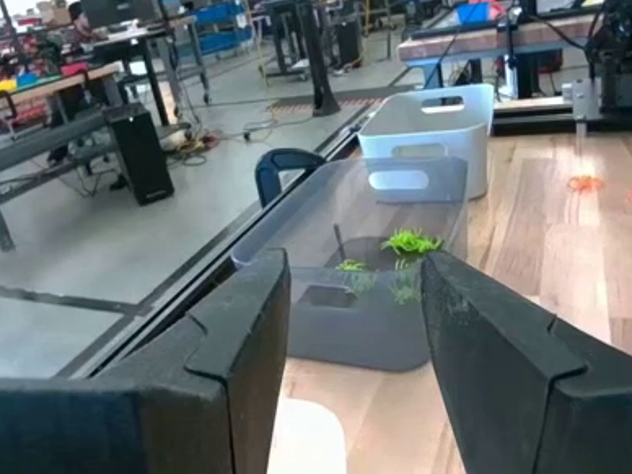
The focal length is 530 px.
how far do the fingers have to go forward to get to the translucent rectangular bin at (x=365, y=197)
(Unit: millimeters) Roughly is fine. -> roughly 417 millimeters
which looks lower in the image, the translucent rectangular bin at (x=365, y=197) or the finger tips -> the finger tips
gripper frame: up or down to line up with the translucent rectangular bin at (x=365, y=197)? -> down
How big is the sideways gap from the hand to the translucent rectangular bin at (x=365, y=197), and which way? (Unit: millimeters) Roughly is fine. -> 43 millimeters to the right
